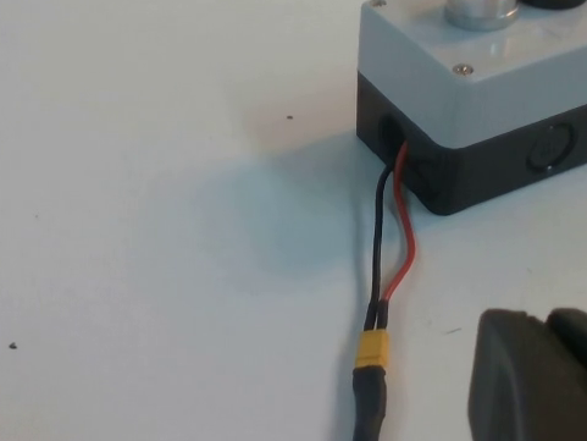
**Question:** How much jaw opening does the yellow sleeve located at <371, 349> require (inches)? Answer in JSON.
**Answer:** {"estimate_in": 0.4}

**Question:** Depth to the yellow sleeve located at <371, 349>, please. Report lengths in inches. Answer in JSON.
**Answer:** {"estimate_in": 10.0}

